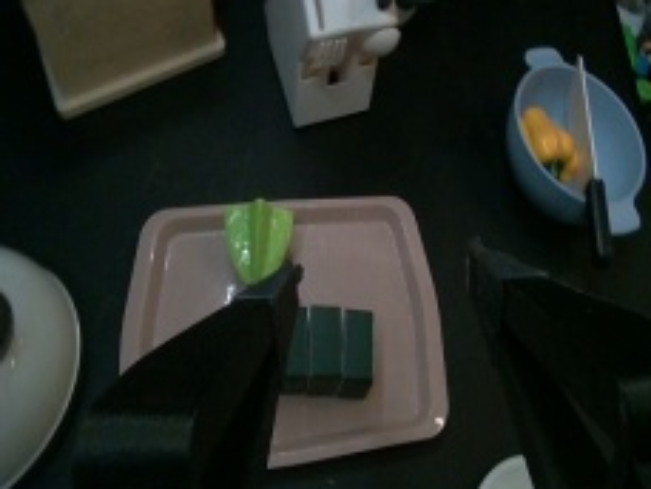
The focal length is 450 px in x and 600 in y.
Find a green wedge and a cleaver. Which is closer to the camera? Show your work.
Green wedge: pixel (262, 243), depth ≈ 30.8 cm
Cleaver: pixel (587, 129), depth ≈ 37.8 cm
Comparison: 30.8 < 37.8
Closer: green wedge
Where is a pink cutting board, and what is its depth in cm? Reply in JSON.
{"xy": [396, 265], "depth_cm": 35.4}
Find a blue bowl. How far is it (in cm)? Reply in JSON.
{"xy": [618, 143], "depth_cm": 40.9}
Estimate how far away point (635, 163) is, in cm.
38.9
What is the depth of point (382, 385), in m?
0.313
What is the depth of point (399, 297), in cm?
34.4
